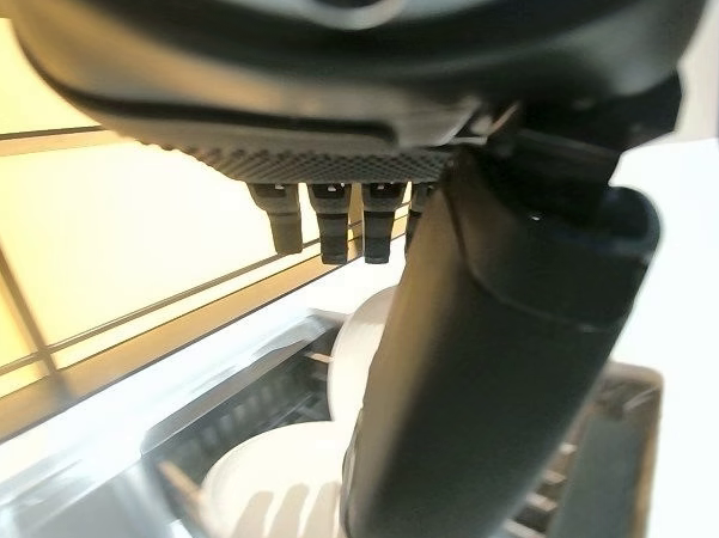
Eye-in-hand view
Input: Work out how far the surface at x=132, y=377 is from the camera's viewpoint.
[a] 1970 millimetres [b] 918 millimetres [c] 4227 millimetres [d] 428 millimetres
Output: d
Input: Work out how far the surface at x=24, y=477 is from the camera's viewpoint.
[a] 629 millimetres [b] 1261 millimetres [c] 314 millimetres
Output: c
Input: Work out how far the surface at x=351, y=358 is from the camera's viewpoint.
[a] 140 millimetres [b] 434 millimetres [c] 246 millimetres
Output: b
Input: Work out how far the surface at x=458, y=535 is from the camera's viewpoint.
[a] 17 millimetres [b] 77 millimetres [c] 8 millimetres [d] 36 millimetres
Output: b
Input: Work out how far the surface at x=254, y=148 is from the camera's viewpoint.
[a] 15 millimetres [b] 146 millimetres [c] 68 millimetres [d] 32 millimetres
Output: c
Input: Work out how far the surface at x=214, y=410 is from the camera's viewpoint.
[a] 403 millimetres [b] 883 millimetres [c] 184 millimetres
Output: a
